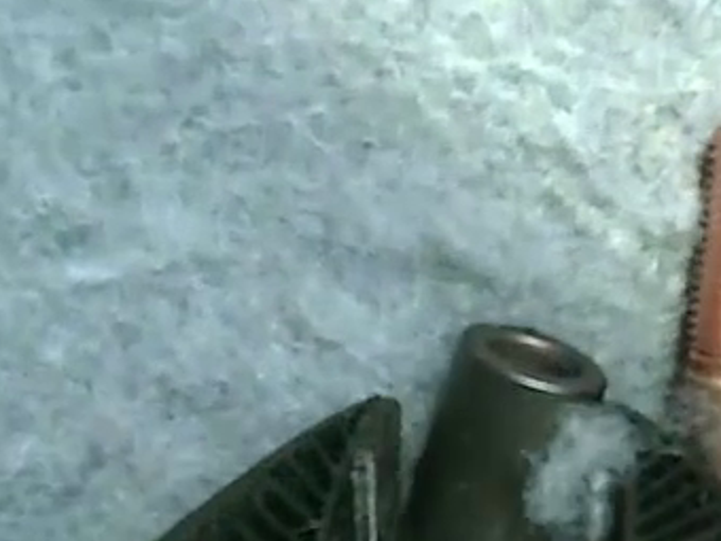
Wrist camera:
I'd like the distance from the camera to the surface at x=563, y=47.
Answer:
around 0.108 meters
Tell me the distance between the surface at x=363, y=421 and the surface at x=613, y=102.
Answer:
around 0.047 meters
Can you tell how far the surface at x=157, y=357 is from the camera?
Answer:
around 0.125 meters
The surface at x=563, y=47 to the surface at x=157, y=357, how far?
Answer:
around 0.063 meters
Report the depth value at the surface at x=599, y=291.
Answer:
around 0.116 meters
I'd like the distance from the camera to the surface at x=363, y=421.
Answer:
around 0.113 meters
